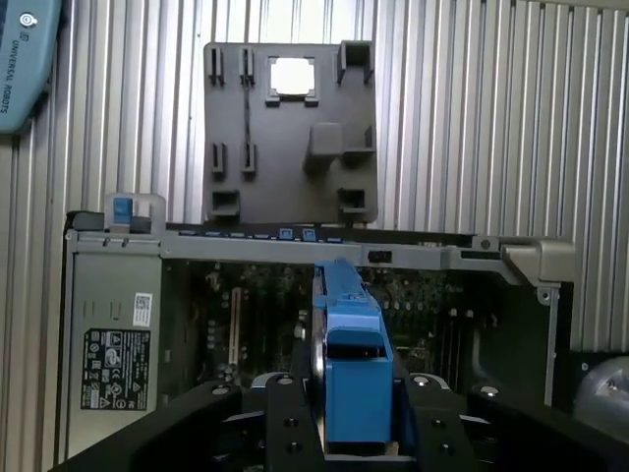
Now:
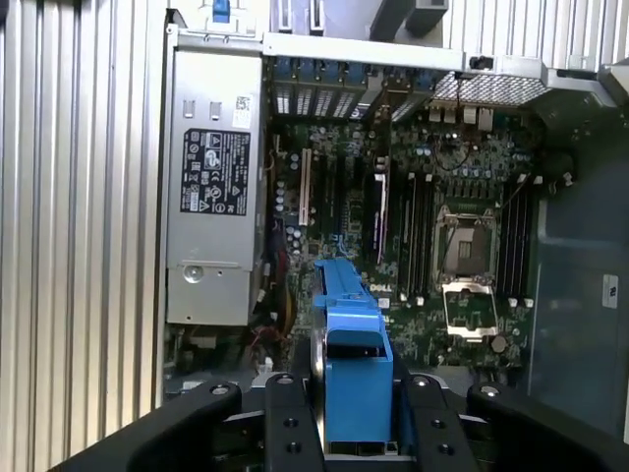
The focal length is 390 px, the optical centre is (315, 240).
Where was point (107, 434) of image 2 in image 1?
out of view
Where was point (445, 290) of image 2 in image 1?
hidden
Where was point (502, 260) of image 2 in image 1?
hidden
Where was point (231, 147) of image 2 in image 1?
[131, 346]
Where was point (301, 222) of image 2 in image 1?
[231, 361]
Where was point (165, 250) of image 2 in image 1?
[66, 447]
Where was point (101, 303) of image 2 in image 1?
[36, 434]
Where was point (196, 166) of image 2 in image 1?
[96, 365]
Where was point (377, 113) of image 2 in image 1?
hidden
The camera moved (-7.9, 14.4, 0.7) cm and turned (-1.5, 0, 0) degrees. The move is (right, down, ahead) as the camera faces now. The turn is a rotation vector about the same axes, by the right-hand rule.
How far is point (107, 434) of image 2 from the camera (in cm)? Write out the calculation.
Same point in image 1: out of view, so can't triangulate
Depth by eye ≈ 46.1 cm
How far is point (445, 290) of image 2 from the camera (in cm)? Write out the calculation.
Same point in image 1: hidden, so can't triangulate
Depth by eye ≈ 45.5 cm
